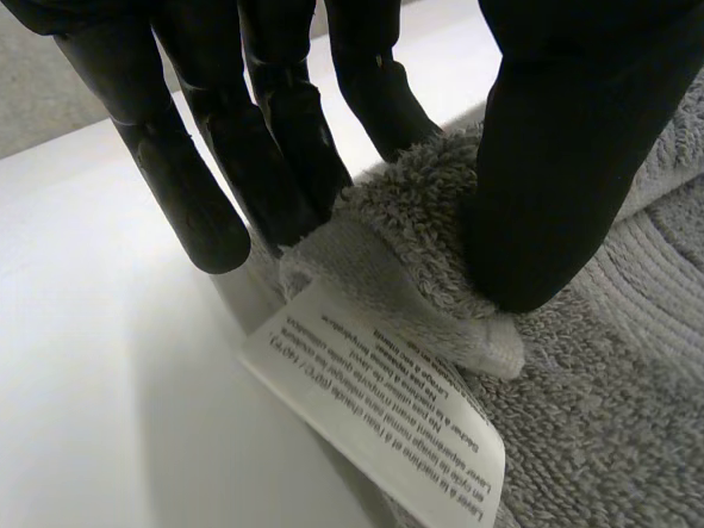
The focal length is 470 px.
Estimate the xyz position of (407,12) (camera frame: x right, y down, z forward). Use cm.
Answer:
(7.3, -33.0, 61.2)

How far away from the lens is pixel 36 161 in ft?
1.50

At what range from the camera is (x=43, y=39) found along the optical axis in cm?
47.4

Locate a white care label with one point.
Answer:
[379,417]

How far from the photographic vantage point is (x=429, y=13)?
0.60m

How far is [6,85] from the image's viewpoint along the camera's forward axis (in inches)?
18.77

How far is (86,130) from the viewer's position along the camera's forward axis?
50.1cm

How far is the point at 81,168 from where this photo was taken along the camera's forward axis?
0.42m

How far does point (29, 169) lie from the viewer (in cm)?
44.5

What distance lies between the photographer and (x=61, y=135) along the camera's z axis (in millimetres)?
521
